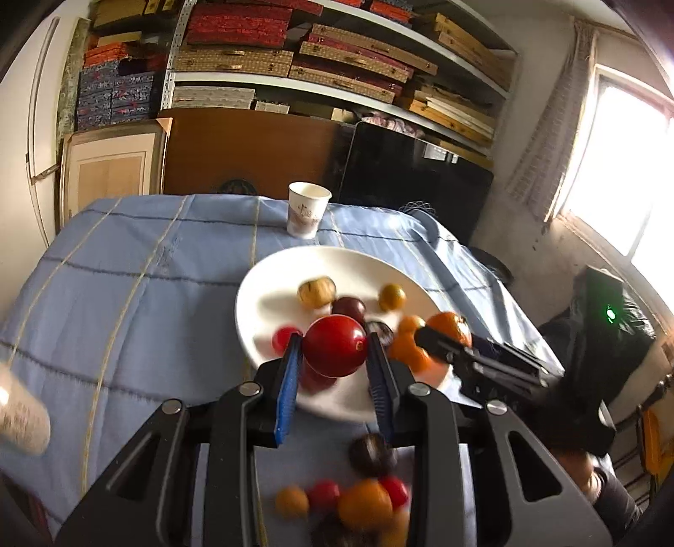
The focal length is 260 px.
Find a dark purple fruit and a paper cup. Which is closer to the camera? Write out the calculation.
Dark purple fruit: pixel (349, 306), depth ~ 28.5 cm
Paper cup: pixel (307, 200), depth ~ 40.6 cm
Depths: 28.5 < 40.6
Closer: dark purple fruit
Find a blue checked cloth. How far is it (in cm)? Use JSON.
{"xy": [120, 322], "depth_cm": 21.8}
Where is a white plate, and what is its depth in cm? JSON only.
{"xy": [268, 304], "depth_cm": 29.6}
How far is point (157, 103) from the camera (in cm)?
81.9
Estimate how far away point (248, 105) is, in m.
0.980
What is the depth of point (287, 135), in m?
1.070
